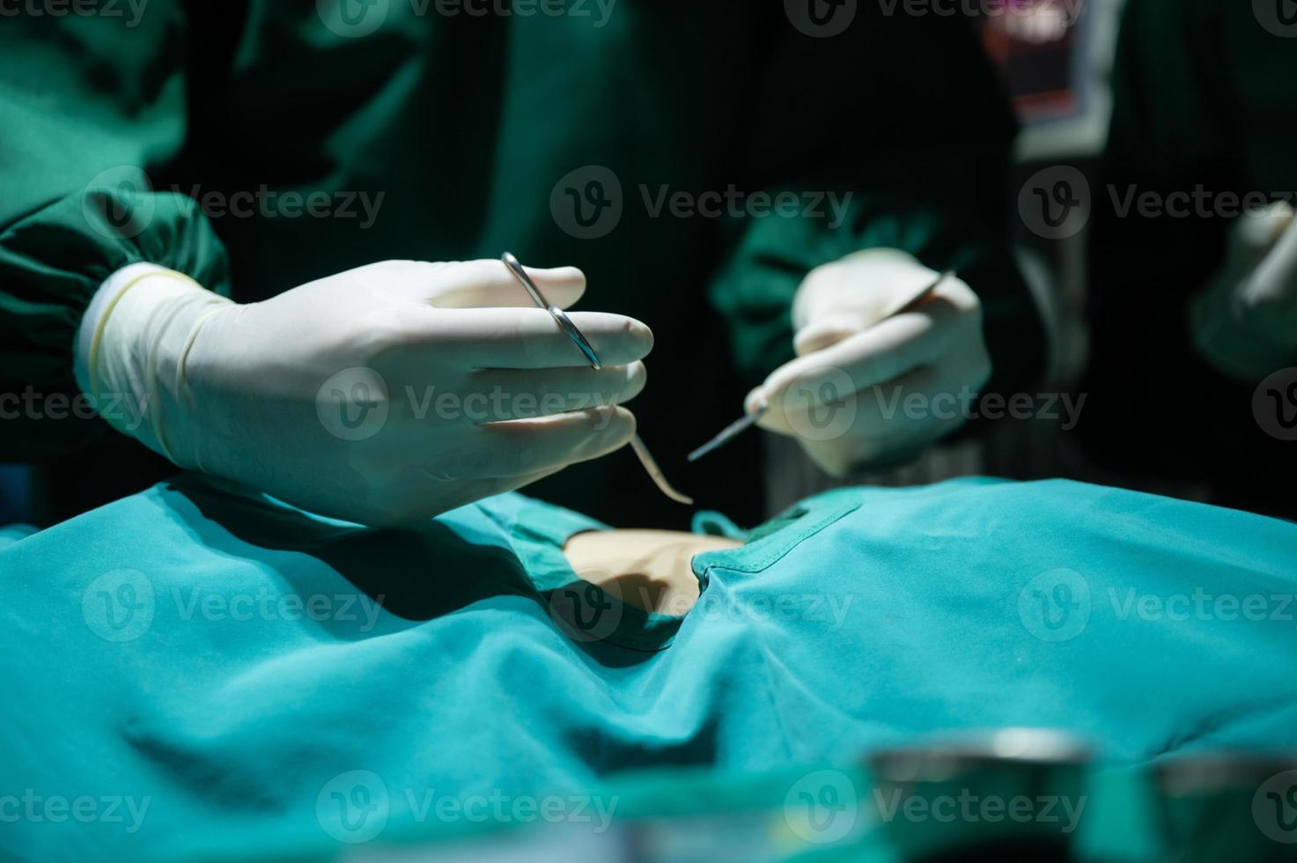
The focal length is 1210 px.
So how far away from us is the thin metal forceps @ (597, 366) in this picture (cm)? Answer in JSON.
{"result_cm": 46.4}

